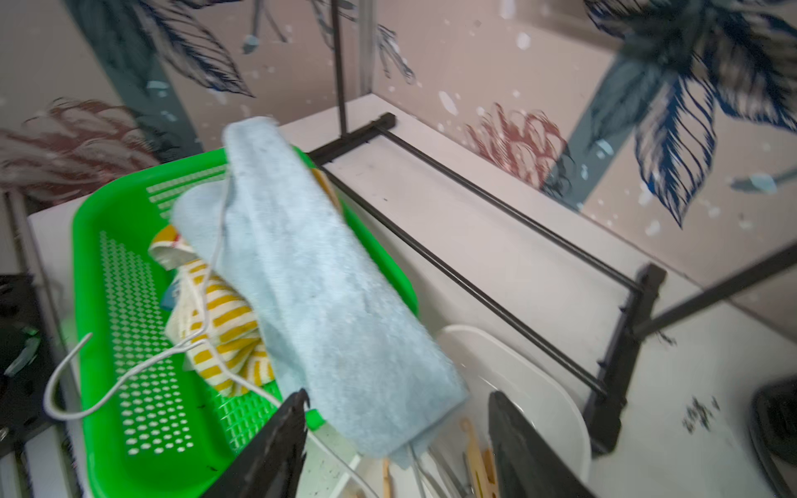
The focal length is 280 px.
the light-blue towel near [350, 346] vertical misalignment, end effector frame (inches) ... down: 3.1
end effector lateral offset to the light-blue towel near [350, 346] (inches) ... left: 1.5
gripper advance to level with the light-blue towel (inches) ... 4.0
